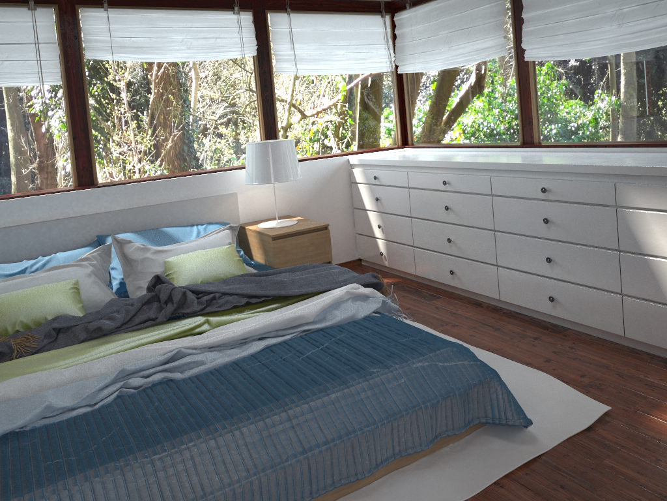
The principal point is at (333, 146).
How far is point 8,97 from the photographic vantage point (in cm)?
354

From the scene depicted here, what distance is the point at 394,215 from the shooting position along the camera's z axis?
13.8 feet

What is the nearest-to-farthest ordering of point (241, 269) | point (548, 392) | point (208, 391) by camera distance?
point (208, 391)
point (548, 392)
point (241, 269)

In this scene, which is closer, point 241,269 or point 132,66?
point 241,269

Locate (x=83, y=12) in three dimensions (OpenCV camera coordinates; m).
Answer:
(-1.64, -0.88, 3.73)

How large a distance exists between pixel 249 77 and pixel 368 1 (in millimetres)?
1330

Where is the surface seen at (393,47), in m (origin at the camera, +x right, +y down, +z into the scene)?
(0.54, -0.89, 5.05)

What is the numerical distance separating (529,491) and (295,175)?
2425mm

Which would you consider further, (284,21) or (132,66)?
(284,21)

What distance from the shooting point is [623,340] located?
2754 mm

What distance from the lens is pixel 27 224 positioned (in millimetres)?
3433

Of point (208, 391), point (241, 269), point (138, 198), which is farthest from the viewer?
point (138, 198)

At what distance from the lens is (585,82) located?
140 inches

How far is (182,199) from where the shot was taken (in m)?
3.96

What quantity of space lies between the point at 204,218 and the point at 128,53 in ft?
4.09

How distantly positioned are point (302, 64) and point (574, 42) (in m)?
2.03

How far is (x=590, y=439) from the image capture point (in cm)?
202

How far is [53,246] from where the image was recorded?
350cm

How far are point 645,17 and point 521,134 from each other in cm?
116

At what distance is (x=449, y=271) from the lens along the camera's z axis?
374cm

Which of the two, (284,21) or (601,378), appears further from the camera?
(284,21)

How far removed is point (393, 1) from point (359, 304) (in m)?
3.13

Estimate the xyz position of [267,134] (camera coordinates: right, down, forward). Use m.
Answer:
(-0.52, -0.10, 4.43)
